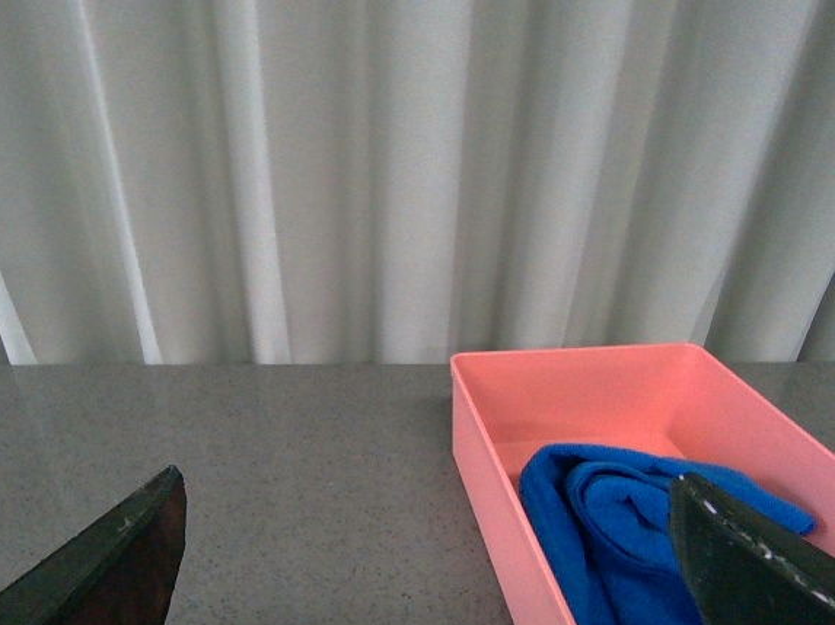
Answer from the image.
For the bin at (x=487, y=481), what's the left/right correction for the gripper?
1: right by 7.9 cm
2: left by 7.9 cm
1
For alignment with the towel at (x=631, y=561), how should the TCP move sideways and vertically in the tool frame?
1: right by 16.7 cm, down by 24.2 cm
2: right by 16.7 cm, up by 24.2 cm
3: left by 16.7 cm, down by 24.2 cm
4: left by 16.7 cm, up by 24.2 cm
1
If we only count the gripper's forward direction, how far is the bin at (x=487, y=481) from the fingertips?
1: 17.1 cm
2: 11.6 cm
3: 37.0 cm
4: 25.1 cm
4
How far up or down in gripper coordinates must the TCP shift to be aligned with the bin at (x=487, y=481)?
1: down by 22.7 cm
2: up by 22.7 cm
1
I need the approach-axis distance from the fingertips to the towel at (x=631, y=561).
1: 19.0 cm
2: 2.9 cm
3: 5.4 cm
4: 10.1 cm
1
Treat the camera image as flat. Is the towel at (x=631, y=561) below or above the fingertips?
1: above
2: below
2
